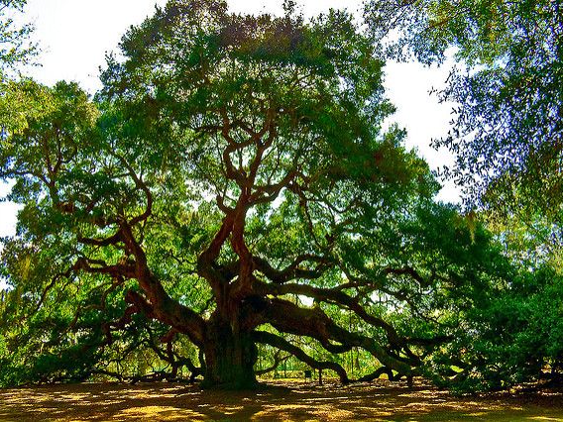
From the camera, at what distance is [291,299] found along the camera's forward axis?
1567 cm

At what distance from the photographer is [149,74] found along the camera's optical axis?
8548 mm

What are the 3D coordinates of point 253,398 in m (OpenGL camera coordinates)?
(-0.57, -3.79, -8.98)

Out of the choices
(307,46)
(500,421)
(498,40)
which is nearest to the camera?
(500,421)

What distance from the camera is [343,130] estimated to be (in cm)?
813

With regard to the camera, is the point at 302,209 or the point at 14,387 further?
the point at 14,387

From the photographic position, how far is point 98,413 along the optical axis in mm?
6917

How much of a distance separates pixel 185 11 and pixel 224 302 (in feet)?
23.1

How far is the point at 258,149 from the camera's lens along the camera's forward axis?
9.11m

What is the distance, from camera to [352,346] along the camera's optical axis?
39.0 feet

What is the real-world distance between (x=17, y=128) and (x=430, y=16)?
7333 mm

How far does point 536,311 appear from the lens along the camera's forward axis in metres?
7.61

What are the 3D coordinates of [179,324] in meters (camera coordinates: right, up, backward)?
(-2.71, -3.02, -11.80)

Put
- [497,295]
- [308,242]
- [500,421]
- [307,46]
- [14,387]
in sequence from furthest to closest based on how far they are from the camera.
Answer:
[14,387] → [308,242] → [497,295] → [307,46] → [500,421]

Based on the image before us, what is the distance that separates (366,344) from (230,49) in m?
7.84

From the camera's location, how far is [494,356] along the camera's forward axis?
7529 millimetres

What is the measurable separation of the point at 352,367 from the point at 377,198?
28.4ft

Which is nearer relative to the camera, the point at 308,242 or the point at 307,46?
the point at 307,46

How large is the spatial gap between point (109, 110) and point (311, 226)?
5.27 m

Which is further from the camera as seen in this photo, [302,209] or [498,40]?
[302,209]

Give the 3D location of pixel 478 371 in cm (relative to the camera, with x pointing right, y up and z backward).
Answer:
(351, -288, -809)

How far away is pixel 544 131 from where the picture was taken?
18.1 feet

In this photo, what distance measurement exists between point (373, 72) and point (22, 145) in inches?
294
